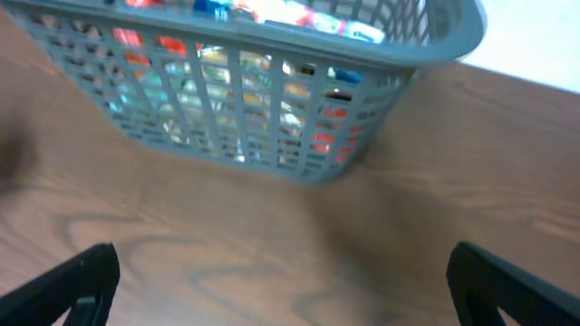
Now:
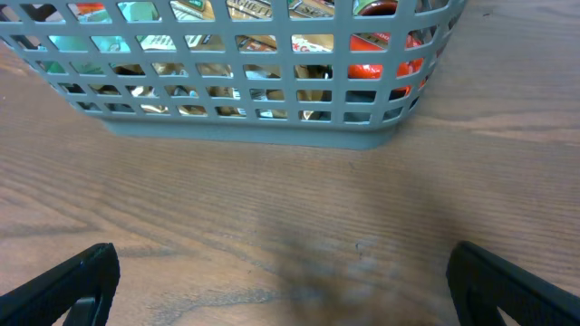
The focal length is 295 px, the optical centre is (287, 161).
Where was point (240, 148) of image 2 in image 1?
[236, 171]
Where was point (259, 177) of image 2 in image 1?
[248, 195]
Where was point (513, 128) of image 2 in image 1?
[410, 180]
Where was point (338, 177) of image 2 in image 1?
[298, 202]
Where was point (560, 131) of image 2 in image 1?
[434, 187]
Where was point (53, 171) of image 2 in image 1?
[101, 172]
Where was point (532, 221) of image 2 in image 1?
[400, 242]
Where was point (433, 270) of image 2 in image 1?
[341, 264]
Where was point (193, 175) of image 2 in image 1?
[204, 188]
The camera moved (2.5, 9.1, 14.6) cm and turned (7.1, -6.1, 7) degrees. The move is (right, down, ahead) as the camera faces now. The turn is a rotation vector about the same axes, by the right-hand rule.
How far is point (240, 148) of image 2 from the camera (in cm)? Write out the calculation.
Same point in image 1: (236, 171)
Lens distortion: small
With the camera's turn undone = (236, 171) rotated by (-7.1, 6.1, -7) degrees = (271, 212)
Parallax in y = 212 − 148 = 64 px
Pixels from centre = 212 − 161 = 51 px
Depth = (focal length × move down − pixels from centre × move ahead) / parallax = (295 × 9.1 − 51 × 14.6) / 64 = (2684.5 − 744.6) / 64 = 1939.9 / 64 = 30.3 cm
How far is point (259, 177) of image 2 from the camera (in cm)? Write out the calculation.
Same point in image 1: (248, 195)
Lens distortion: small
With the camera's turn undone = (248, 195) rotated by (-7.1, 6.1, -7) degrees = (286, 235)
Parallax in y = 235 − 177 = 58 px
Pixels from centre = 235 − 161 = 74 px
Depth = (focal length × move down − pixels from centre × move ahead) / parallax = (295 × 9.1 − 74 × 14.6) / 58 = (2684.5 − 1080.4) / 58 = 1604.1 / 58 = 27.7 cm
